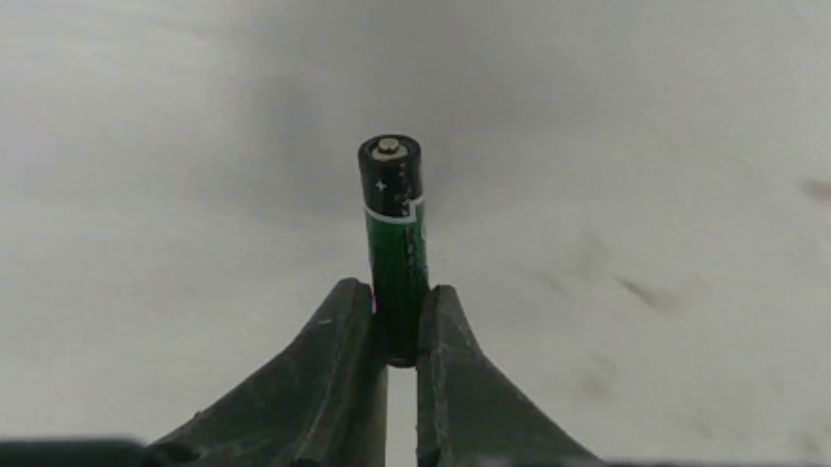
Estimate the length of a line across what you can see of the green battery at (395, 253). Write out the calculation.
Actual size ≈ 3.9 cm
Opposite edges: (388, 135), (402, 364)
Size in the image = √((402 - 388)² + (364 - 135)²) = 229 px
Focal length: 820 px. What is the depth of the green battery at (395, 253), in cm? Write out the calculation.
Depth = focal length × actual size / size in the image = 820 × 3.9 / 229 = 14.0 cm
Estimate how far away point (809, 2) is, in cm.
14.6
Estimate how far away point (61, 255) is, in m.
0.17
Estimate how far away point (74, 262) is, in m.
0.17
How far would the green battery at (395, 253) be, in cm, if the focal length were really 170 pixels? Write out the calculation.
Depth = focal length × actual size / size in the image = 170 × 3.9 / 229 = 2.9 cm
